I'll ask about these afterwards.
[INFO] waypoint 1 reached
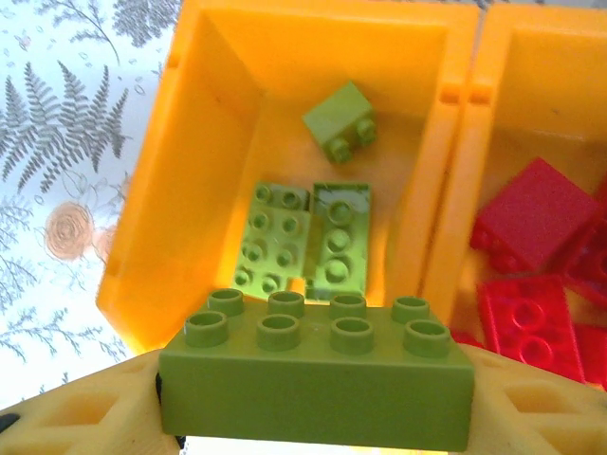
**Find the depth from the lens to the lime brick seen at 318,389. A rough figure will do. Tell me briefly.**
That's 7 cm.

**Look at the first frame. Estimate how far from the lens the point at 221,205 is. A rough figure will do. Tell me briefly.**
Maybe 21 cm.

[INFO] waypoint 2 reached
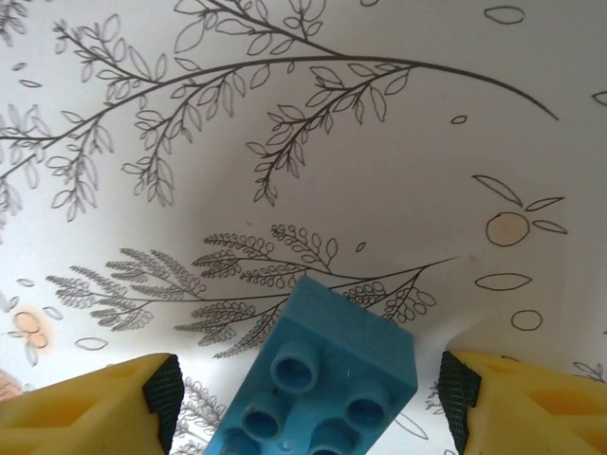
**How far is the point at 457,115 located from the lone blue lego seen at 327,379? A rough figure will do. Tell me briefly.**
Straight line: 6 cm.

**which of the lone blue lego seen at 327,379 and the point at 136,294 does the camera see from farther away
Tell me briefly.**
The more distant is the point at 136,294.

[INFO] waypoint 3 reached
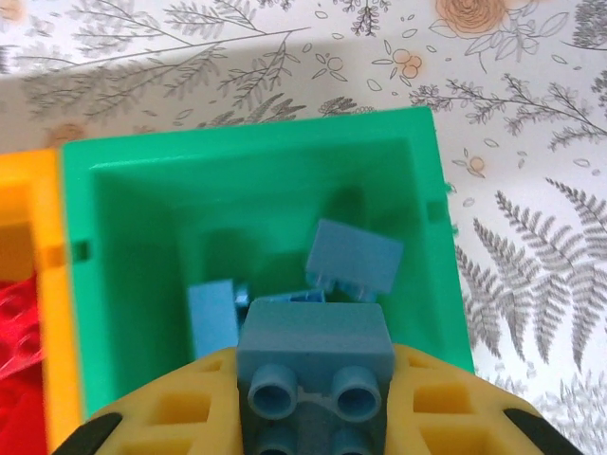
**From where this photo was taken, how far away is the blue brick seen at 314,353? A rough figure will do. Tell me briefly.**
It's roughly 7 cm from the lens.

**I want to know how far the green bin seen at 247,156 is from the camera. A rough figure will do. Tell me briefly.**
Roughly 12 cm from the viewpoint.

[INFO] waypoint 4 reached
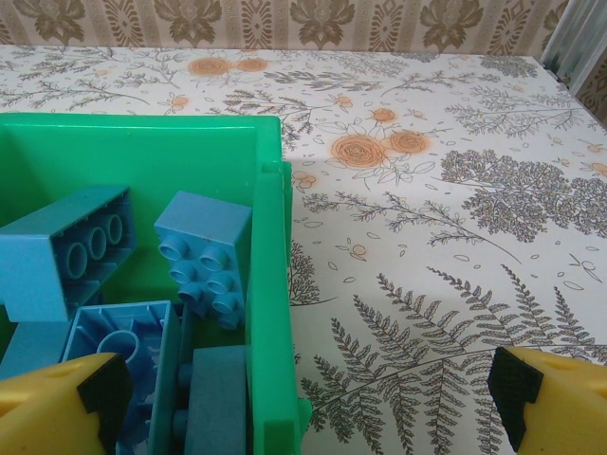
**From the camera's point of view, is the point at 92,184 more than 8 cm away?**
Yep.

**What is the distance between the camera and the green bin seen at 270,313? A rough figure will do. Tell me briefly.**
Its depth is about 10 cm.

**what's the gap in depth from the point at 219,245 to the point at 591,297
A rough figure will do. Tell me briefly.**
The point at 591,297 is 7 cm farther back.

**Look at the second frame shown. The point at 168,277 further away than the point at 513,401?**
Yep.

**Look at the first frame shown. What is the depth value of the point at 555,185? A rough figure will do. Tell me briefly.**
It's about 15 cm away.

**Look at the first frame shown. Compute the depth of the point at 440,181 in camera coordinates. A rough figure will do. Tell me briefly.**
Looks like 12 cm.

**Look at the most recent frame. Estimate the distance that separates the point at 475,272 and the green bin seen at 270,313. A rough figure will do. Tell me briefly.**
Best guess: 15 cm.

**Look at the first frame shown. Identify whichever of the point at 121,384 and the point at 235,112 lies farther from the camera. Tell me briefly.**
The point at 235,112 lies farther out.

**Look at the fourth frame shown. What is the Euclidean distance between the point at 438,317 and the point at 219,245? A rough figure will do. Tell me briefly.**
About 12 cm.

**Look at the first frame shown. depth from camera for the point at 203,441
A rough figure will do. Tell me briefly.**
I'd say 21 cm.

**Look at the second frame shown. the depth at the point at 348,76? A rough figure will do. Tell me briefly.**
I'd say 8 cm.

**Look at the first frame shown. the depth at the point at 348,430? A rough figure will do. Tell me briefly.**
7 cm, roughly.

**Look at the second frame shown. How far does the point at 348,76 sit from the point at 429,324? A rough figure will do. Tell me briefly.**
~6 cm

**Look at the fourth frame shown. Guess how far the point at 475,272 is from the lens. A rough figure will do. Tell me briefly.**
The camera is 20 cm from the point at 475,272.

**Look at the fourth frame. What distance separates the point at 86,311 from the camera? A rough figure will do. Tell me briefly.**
Approximately 13 cm.

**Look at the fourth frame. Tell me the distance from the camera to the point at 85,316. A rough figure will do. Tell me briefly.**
Depth: 13 cm.

